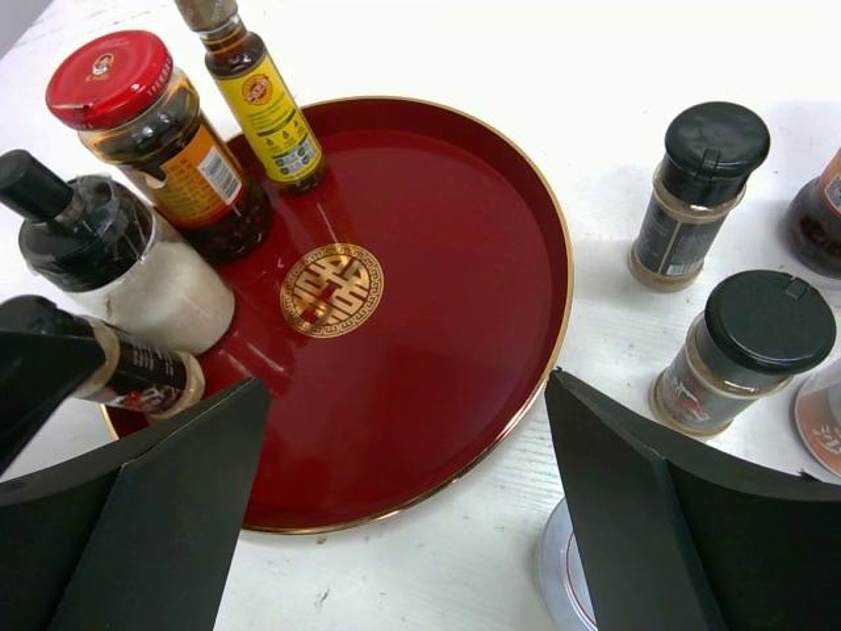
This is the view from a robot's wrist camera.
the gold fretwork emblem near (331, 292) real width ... 2.7in
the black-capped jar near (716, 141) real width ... 1.5in
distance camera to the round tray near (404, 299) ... 12.7in
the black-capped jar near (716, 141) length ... 4.2in
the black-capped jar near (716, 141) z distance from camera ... 8.5in
